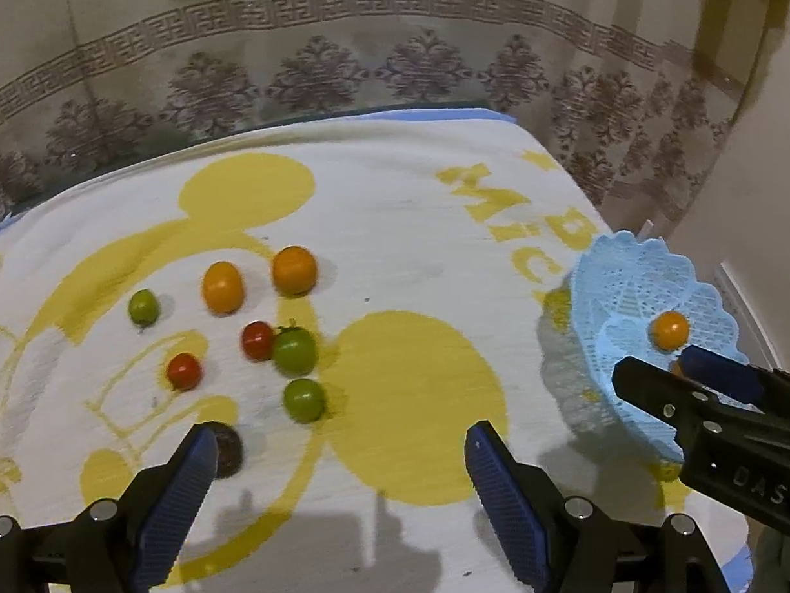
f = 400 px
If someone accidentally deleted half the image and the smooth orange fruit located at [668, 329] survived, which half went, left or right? left
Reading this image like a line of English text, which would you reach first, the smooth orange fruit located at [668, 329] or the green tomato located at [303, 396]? the green tomato
